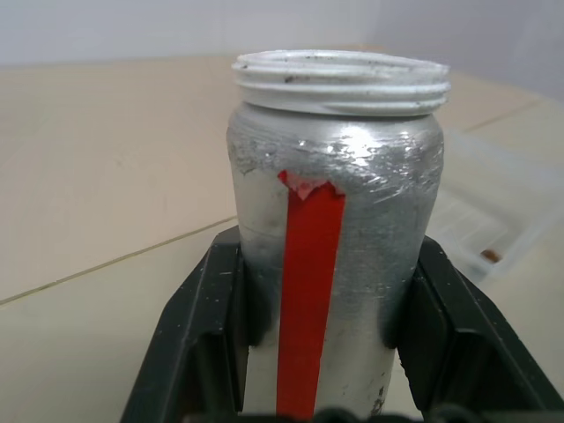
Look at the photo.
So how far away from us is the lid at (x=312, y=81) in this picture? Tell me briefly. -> The lid at (x=312, y=81) sits 5.8 cm from the camera.
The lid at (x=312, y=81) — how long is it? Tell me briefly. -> Along its longest axis, the lid at (x=312, y=81) measures 3.9 cm.
